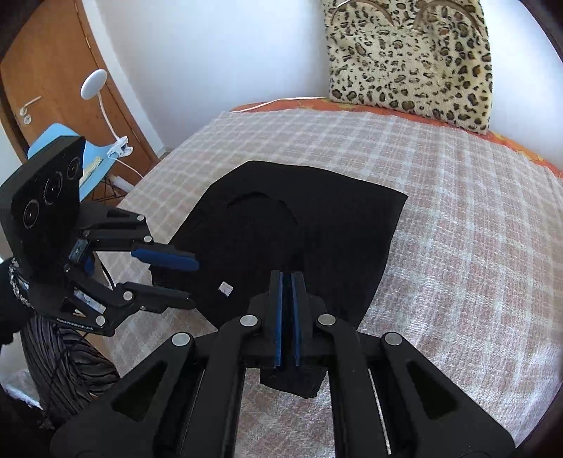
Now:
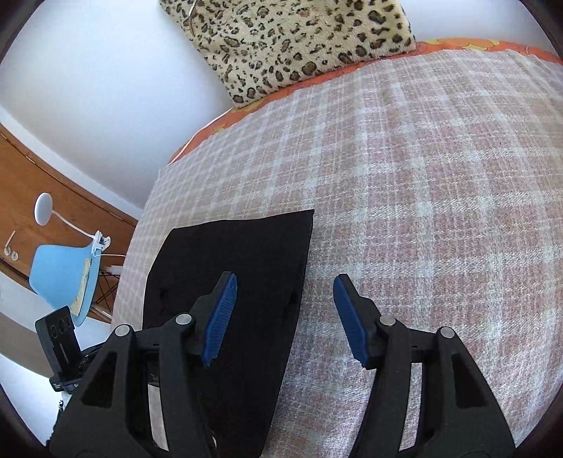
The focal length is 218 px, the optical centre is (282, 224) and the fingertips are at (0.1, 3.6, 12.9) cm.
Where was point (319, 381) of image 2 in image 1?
[391, 312]
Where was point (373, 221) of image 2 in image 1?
[442, 219]
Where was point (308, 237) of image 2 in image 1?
[400, 212]
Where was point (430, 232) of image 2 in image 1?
[471, 239]
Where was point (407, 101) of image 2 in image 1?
[472, 165]
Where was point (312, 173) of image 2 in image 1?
[403, 175]
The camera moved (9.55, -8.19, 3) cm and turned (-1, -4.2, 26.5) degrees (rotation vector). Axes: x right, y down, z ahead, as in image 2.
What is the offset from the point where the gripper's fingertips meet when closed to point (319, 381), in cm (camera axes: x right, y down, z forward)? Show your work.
In image 1: (391, 312)
Lens distortion: too large to triangulate
Depth: about 11.2 cm
Right of the camera: about 2.3 cm
Down from the camera: about 10.1 cm
From the fingertips = (right, down, depth) - fingertips = (2.3, 10.1, 11.2) - (0.1, 3.6, 12.9) = (2.2, 6.5, -1.7) cm
Between the fingers? no
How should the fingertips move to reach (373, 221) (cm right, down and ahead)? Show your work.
In image 1: (442, 219)
Lens distortion: too large to triangulate
Depth: about 14.0 cm
Right of the camera: about 6.2 cm
Down from the camera: about -0.2 cm
From the fingertips = (right, down, depth) - fingertips = (6.2, -0.2, 14.0) - (0.1, 3.6, 12.9) = (6.1, -3.8, 1.1) cm
Between the fingers? no
